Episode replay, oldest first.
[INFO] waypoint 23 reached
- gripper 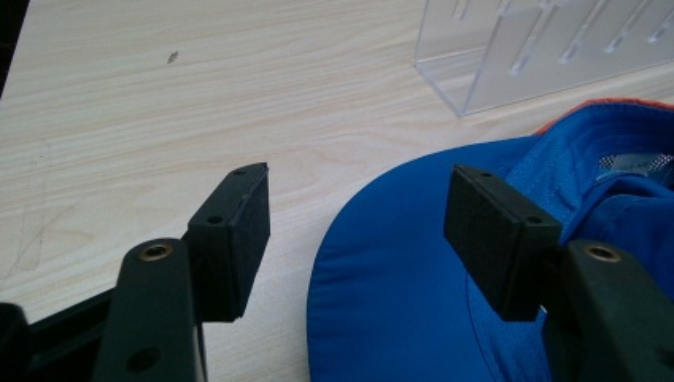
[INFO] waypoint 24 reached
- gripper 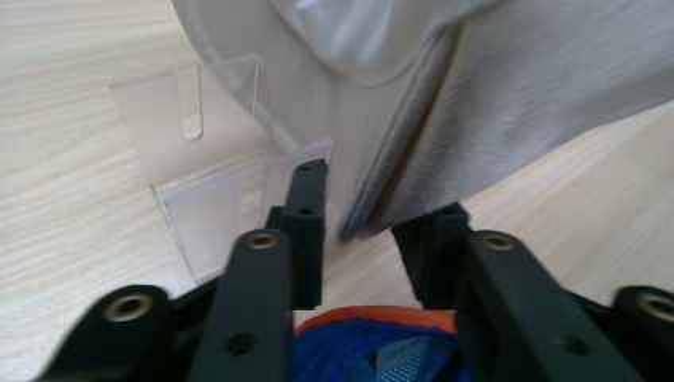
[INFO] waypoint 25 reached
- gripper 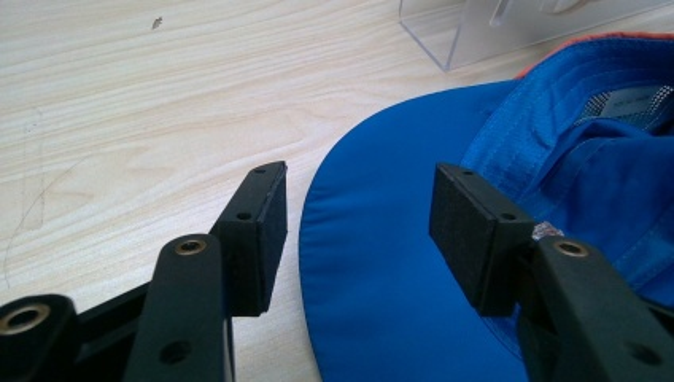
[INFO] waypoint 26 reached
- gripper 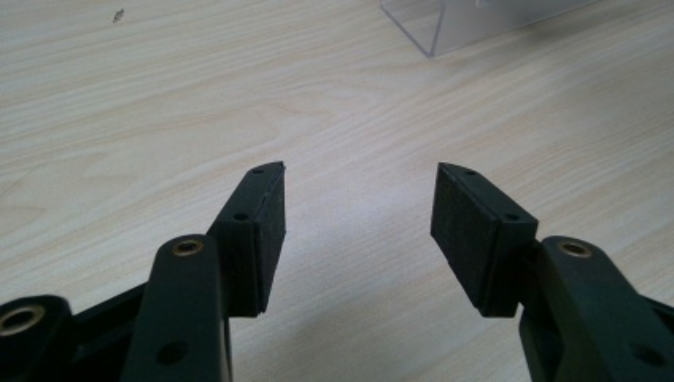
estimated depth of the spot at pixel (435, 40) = 21 cm
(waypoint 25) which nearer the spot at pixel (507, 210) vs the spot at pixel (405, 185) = the spot at pixel (507, 210)
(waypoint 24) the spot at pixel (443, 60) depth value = 7 cm
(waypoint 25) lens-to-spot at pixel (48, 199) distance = 17 cm
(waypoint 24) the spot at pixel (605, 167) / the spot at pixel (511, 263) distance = 27 cm
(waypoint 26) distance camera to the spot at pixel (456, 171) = 10 cm
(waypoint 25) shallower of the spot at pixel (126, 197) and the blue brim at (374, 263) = the blue brim at (374, 263)
